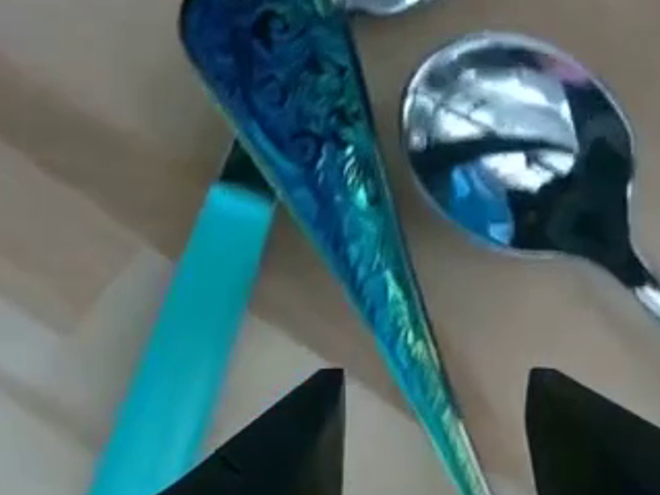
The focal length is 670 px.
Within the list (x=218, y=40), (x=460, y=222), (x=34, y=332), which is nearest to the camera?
(x=218, y=40)

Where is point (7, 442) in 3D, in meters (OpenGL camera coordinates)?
(-0.067, -0.041, -0.144)

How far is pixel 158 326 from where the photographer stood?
11.8 centimetres

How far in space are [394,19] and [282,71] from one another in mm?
19

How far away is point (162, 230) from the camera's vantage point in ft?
0.38

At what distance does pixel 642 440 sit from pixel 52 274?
0.322 ft

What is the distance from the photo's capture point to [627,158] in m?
0.10

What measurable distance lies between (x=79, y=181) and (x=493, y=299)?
0.07 m

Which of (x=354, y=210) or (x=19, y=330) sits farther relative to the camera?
(x=19, y=330)

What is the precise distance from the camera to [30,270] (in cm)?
12.1

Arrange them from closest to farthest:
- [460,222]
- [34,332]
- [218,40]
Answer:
[218,40]
[460,222]
[34,332]

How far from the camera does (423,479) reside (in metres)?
0.14

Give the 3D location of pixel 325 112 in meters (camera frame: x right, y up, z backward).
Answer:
(0.000, 0.017, -0.088)

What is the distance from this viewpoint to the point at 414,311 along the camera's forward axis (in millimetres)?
104

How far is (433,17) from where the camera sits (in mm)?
93

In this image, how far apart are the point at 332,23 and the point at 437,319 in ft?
0.18

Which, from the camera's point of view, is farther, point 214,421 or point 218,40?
point 214,421

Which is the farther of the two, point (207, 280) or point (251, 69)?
point (207, 280)

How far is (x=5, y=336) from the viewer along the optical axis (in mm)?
130

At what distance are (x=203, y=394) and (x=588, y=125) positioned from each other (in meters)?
0.08

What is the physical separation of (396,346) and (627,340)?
43 mm

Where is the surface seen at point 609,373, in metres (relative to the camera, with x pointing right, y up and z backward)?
(0.052, -0.023, -0.119)

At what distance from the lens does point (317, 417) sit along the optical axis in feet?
0.28
